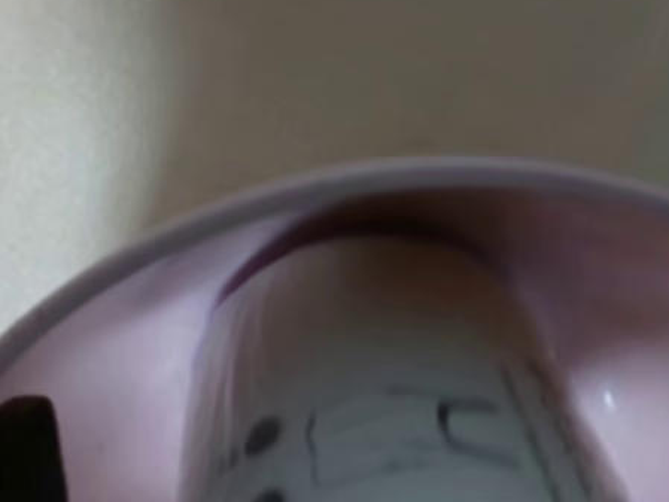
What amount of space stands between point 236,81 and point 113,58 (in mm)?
20

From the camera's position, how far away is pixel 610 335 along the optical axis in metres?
0.15

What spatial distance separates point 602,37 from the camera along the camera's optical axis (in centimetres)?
14.8

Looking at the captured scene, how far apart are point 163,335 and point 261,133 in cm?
3.8

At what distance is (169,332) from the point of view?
0.501ft

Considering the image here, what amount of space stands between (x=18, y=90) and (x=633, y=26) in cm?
10.1

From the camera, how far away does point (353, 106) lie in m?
0.15

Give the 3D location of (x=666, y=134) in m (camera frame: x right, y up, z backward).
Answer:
(0.056, 0.020, -0.152)

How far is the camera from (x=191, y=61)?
0.15 metres

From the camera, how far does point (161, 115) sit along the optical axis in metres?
0.15

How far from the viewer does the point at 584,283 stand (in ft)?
0.49

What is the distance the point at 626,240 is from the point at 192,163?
7.3 cm

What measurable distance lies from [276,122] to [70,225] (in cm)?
3.9

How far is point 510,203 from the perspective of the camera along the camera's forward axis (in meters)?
0.15

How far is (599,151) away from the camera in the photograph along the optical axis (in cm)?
15.2

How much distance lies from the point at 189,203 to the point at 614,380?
0.08 meters

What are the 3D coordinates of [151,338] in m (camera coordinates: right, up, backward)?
(-0.031, -0.015, -0.153)

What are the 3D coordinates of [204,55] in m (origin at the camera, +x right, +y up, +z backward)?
(-0.021, 0.032, -0.147)
